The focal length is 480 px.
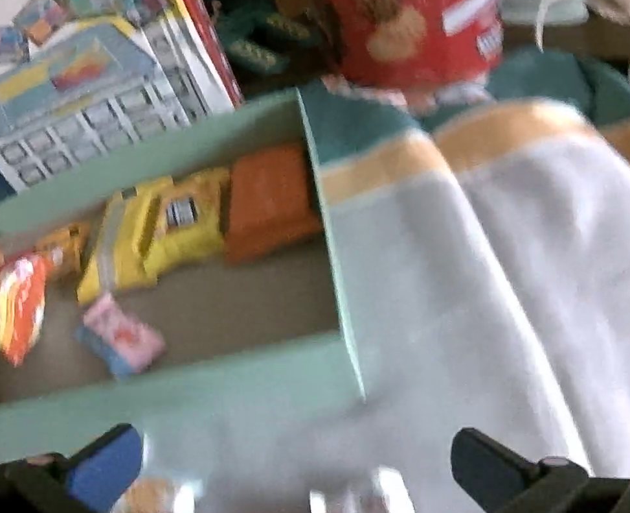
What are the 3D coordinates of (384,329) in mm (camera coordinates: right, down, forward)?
(40, 41, 272)

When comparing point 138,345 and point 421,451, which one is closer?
point 421,451

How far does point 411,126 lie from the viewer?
38.5cm

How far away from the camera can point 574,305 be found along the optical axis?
25.4 cm

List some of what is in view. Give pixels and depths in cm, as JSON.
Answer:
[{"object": "pink-and-blue packet", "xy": [121, 335], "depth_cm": 29.4}, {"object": "pale green box", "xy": [147, 400], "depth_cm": 22.8}, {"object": "white-and-orange cloth", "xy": [535, 277], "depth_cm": 27.3}]

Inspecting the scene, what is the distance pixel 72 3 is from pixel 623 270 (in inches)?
18.97

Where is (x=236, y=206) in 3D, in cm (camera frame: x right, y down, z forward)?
(-5.6, -3.7, 34.4)

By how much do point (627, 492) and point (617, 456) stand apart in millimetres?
170

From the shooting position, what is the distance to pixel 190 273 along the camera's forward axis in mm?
337

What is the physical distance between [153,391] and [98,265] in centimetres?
16.1

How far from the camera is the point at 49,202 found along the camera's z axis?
408mm

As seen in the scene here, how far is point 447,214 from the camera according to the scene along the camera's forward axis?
1.034ft

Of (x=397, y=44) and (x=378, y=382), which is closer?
(x=378, y=382)

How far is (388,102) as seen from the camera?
42.4 cm

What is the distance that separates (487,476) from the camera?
0.099 meters

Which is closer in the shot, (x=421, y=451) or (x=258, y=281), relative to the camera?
(x=421, y=451)

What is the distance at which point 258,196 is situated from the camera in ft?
1.131

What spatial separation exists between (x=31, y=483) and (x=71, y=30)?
1.414 ft
